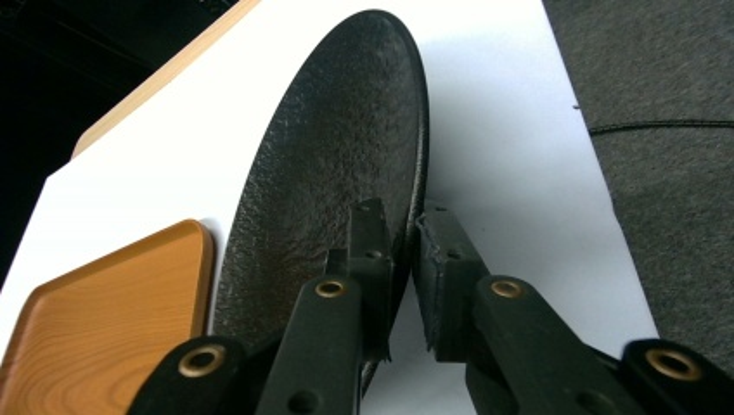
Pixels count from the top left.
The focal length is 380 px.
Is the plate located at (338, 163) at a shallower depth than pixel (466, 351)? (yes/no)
no

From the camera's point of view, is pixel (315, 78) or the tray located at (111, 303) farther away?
the tray located at (111, 303)

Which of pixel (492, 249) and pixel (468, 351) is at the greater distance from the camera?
pixel (492, 249)

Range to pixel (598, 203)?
approx. 0.145 metres

